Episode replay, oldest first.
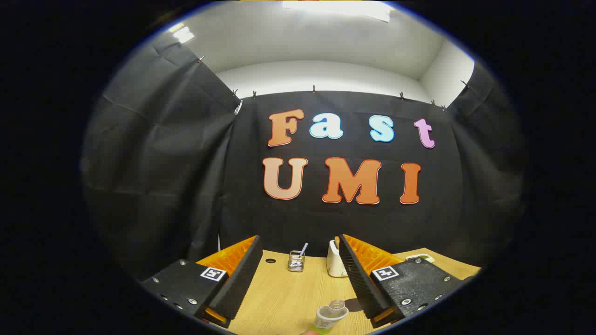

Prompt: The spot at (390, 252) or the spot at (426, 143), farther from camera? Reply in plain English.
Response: The spot at (426, 143) is farther.

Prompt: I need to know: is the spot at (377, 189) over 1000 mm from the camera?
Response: nope

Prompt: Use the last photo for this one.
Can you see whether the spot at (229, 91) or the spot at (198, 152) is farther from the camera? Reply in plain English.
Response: The spot at (229, 91) is farther.

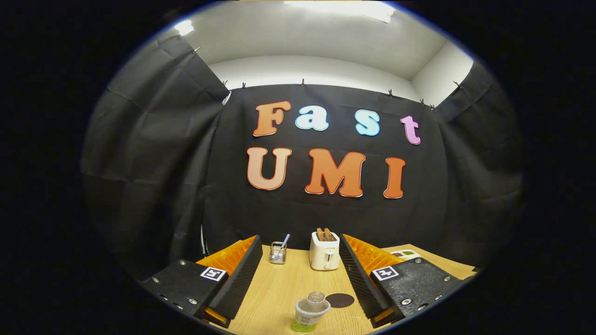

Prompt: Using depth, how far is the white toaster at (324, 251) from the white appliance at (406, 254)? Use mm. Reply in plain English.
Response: Roughly 499 mm in a straight line.

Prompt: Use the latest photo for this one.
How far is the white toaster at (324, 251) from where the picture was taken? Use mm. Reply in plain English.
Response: 510 mm from the camera.

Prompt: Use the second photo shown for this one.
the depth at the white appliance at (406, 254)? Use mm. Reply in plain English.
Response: The camera is 556 mm from the white appliance at (406, 254).

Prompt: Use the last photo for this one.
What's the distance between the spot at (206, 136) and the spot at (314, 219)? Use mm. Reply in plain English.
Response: Looks like 969 mm.

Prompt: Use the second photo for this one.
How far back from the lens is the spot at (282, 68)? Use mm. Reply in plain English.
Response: I'd say 1484 mm.

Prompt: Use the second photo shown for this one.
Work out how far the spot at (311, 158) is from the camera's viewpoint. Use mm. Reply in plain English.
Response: Roughly 907 mm.

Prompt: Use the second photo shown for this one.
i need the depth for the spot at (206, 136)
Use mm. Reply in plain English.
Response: Around 909 mm.

